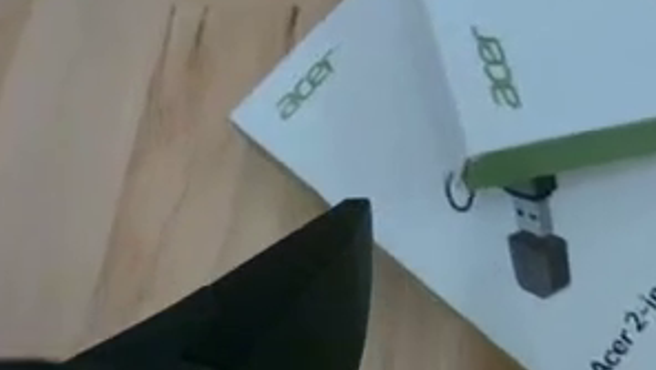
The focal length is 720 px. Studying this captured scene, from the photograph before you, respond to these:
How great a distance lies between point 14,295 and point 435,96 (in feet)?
0.383

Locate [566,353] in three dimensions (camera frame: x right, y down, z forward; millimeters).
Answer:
(47, 34, 141)

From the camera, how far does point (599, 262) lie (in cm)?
14.3

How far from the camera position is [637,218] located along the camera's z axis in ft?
0.471

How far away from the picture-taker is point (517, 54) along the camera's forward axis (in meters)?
0.141

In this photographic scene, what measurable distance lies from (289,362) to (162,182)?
0.427 feet

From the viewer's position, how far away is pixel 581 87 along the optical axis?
135 millimetres

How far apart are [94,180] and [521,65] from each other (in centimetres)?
12.0

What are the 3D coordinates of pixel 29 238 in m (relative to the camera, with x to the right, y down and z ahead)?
(-0.074, 0.013, 0.203)

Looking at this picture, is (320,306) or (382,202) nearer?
(320,306)

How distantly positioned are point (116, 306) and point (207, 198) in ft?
0.108

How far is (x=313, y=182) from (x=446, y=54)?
43mm

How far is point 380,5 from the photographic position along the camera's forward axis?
175mm

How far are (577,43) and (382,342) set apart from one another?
81 mm

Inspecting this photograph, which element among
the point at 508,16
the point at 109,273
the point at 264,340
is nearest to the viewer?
the point at 264,340

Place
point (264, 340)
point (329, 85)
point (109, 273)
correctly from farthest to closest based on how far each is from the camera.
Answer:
point (109, 273) > point (329, 85) > point (264, 340)

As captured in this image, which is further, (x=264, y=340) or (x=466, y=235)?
(x=466, y=235)

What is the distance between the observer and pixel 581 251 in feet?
0.474

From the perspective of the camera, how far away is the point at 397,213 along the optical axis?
0.158 m

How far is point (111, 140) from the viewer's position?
20.6 cm

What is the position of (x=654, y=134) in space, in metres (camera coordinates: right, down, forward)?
(0.066, -0.010, 0.137)

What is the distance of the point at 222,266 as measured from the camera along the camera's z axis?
0.613ft

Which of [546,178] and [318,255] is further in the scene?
[546,178]
